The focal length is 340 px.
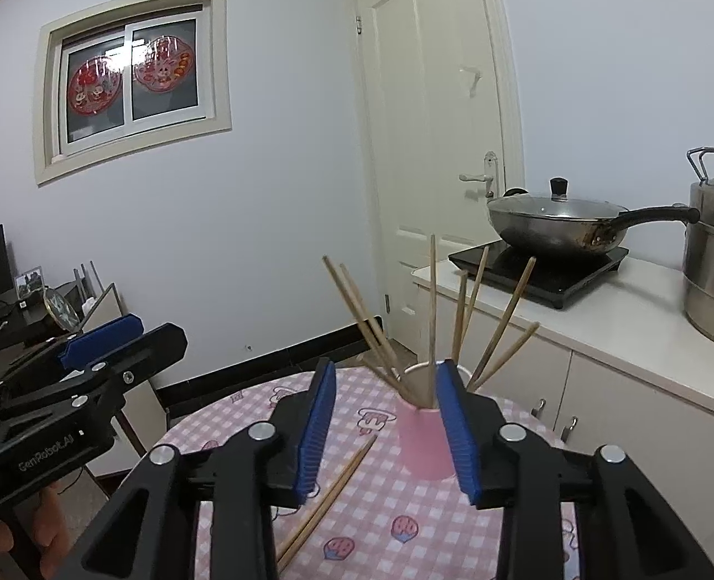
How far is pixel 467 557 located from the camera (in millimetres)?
224

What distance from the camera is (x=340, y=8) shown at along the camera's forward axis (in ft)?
4.60

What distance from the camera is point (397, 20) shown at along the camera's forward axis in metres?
1.15

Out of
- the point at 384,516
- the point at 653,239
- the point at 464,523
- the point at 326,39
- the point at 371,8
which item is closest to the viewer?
the point at 464,523

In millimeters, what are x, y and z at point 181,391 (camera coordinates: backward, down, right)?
(-1608, 544, -952)

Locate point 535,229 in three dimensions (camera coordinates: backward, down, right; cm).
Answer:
(-54.1, -10.8, 31.5)

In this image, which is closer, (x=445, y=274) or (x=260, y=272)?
(x=445, y=274)

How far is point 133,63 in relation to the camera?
113.7 centimetres

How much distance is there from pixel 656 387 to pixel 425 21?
140.9cm

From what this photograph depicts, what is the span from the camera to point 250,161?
149.6 cm

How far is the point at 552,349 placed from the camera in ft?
1.47

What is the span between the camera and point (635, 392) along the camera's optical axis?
32.2 cm

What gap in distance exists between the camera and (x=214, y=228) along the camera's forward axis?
59.40 inches

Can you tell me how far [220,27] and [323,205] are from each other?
110.6 centimetres

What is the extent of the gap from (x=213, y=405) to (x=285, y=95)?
150.2 cm

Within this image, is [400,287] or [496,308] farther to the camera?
[400,287]

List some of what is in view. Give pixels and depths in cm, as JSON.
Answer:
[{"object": "white counter", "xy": [634, 343], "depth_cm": 36.0}, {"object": "lidded wok", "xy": [557, 226], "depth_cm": 50.6}]

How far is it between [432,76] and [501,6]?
427 mm
